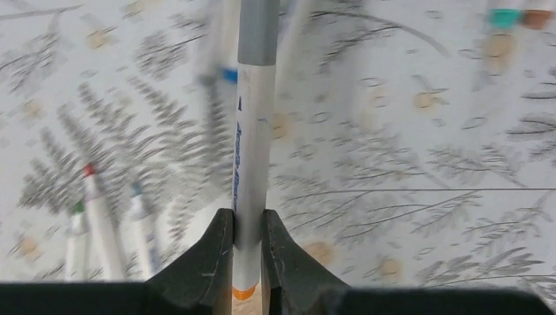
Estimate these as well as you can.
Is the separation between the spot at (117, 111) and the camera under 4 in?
nope
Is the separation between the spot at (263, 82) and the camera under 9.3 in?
yep
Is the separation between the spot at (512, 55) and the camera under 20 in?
yep
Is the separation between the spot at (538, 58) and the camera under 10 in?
yep
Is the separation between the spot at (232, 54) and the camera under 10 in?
yep
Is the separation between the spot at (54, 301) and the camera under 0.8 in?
nope
